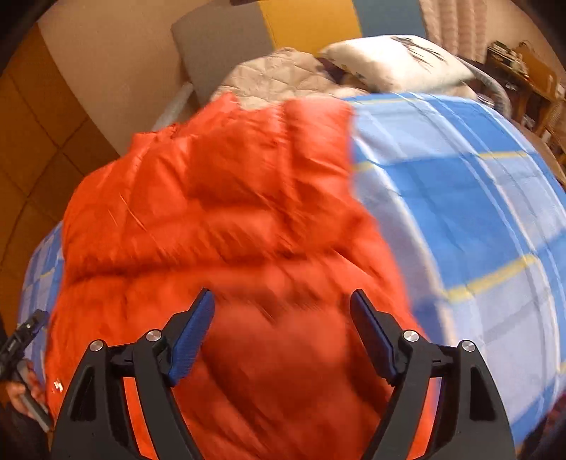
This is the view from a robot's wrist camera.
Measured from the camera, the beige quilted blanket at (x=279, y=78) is 596 mm away.
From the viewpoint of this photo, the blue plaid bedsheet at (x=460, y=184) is 181 mm away.
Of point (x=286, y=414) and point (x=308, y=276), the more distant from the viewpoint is point (x=308, y=276).
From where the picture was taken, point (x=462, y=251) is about 144 mm away.
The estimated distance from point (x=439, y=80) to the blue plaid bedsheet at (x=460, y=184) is 581 mm.
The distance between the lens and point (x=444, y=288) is 130 mm.
